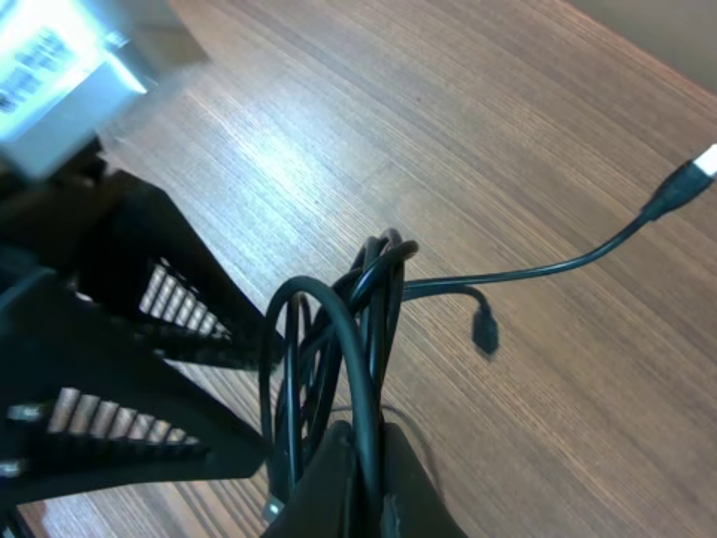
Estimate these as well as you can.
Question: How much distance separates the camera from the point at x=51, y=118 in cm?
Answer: 9.8

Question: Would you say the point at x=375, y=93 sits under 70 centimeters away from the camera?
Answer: Yes.

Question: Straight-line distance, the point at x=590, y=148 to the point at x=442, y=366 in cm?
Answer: 26.2

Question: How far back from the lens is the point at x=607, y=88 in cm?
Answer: 49.1

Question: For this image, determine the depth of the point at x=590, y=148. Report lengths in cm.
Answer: 47.0

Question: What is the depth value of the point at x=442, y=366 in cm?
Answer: 41.5

